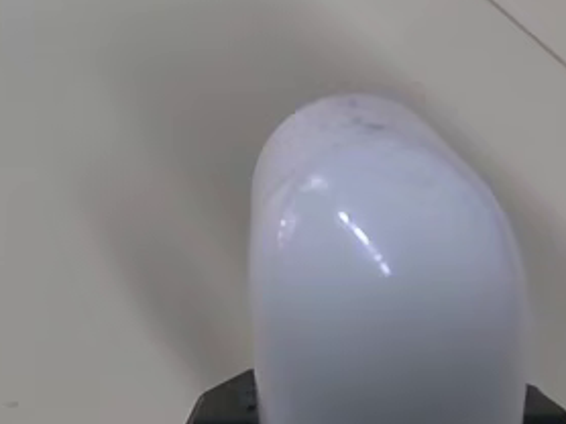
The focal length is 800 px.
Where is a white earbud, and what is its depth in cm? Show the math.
Position in the image: (387, 284)
Endpoints: (259, 407), (524, 395)
Span in pixels = sqrt((524 - 259)^2 + (407 - 395)^2) = 265 px
Physical span ≈ 2.1 cm
Distance = focal length * physical span / span in pixels = 800 * 2.1 / 265 = 6.3 cm
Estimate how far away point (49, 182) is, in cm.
22.0
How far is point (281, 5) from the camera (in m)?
0.288
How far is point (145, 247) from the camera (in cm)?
21.0
